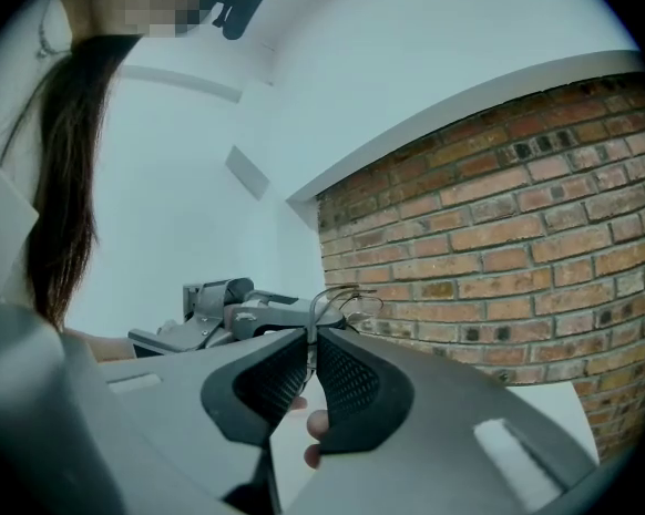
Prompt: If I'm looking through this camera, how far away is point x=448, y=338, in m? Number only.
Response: 0.373

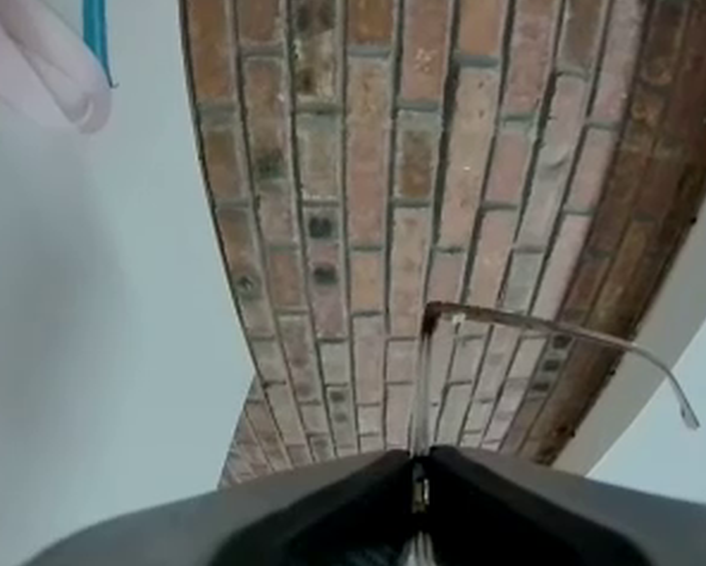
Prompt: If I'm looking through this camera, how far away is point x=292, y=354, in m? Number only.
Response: 0.653

